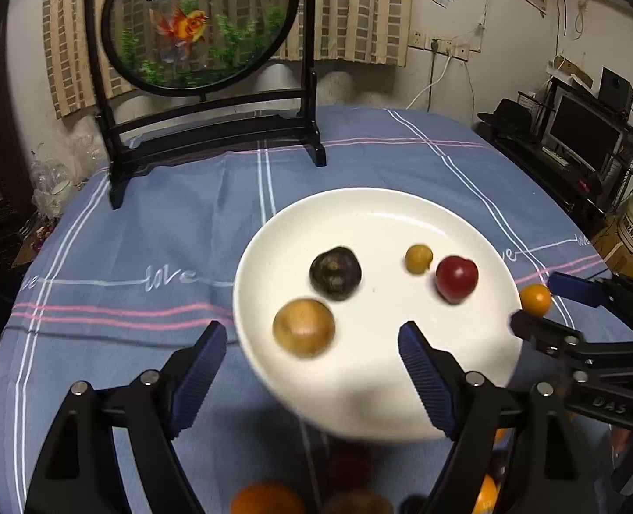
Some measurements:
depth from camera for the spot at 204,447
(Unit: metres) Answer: Around 0.143 m
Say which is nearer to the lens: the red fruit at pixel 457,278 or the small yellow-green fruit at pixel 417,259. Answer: The red fruit
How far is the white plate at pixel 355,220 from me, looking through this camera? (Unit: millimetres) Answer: Around 288 mm
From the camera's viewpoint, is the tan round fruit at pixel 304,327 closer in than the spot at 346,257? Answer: Yep
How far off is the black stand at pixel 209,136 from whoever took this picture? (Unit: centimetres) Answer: Around 38.3 cm
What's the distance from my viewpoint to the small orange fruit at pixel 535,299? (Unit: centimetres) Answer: Around 20.5 cm
